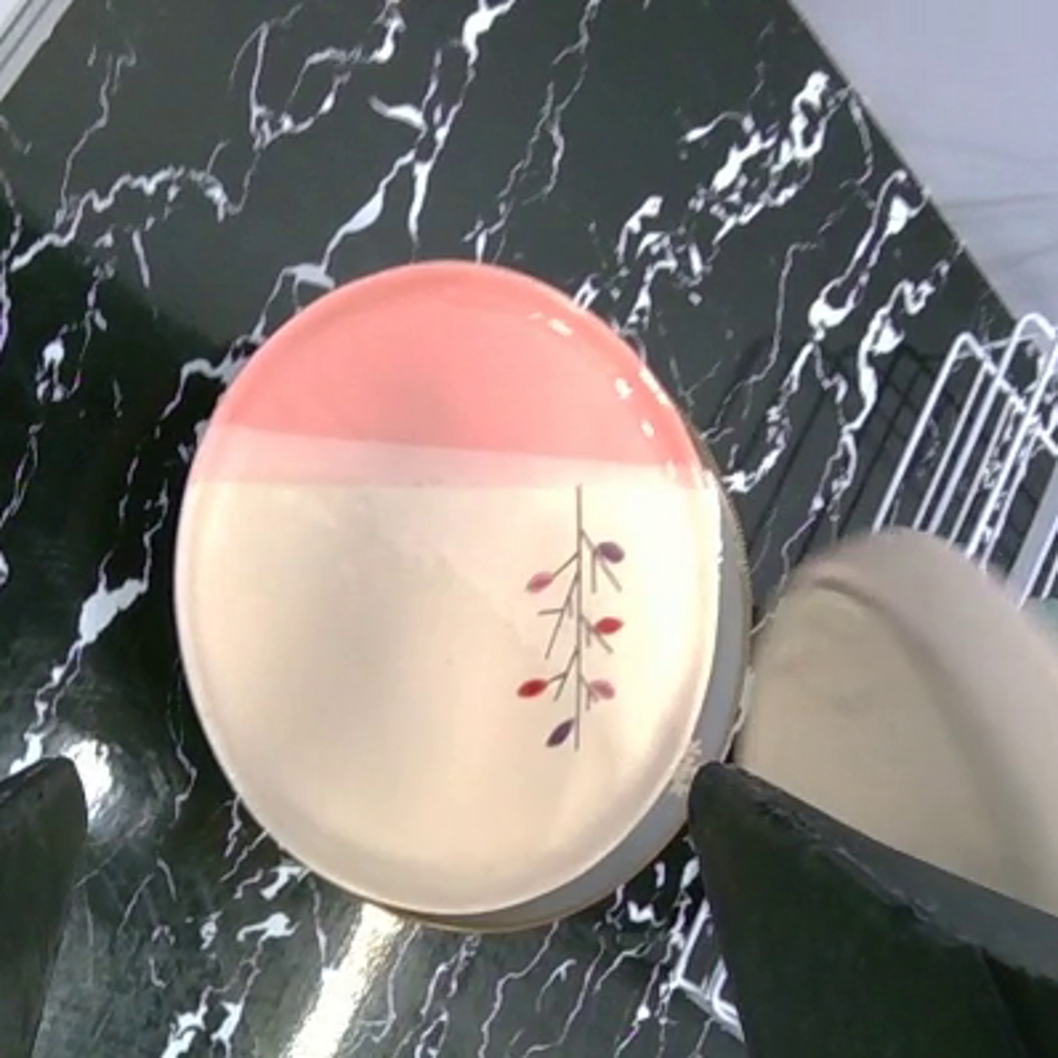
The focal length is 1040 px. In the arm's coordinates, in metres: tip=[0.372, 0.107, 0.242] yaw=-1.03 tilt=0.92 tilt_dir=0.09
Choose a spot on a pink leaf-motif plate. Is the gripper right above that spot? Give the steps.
Pink leaf-motif plate: at (461, 551)
Where the gripper would land: (62, 658)
Error right in the picture ≈ 0.112 m
Error up in the picture ≈ 0.037 m
Picture right, in the arm's axes = (cos(yaw), sin(yaw)) = (cos(-1.03), sin(-1.03)) = (0.515, -0.857)
Picture up, in the arm's axes = (-sin(yaw), cos(yaw)) = (0.857, 0.515)
Move = error right * picture right + error up * picture up = 0.112 * (0.515, -0.857) + 0.037 * (0.857, 0.515) = (0.089, -0.077) m
New position = tip + move = (0.372, 0.107) + (0.089, -0.077) = (0.461, 0.030) m
Length of the move = sqrt(0.089^2 + (-0.077)^2) = 0.118 m
Lined up (within 0.02 m)? 0.118 >= 0.02, so no
